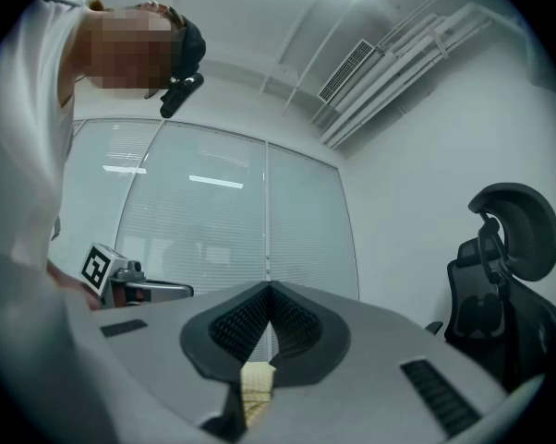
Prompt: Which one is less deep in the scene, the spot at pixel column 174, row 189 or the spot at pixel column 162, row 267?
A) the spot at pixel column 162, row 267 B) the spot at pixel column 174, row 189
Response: A

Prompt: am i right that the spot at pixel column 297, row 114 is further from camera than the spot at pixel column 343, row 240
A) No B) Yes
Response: B

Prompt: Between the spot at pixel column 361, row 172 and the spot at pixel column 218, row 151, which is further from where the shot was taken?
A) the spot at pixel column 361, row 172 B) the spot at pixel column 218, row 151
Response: A

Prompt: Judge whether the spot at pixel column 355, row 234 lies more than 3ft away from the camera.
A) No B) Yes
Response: B

